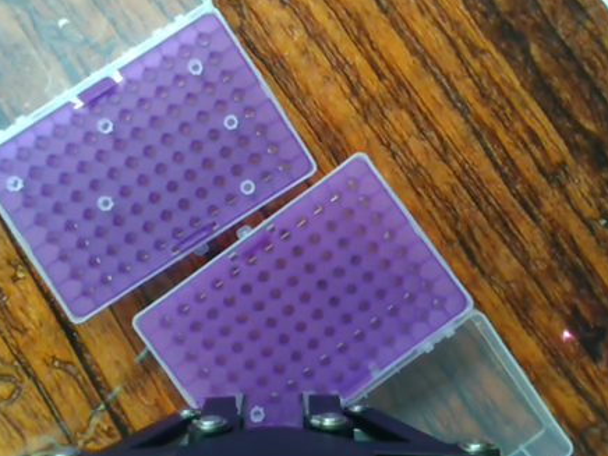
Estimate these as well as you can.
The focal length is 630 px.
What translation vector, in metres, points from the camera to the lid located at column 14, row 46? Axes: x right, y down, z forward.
(-0.130, -0.090, 0.307)

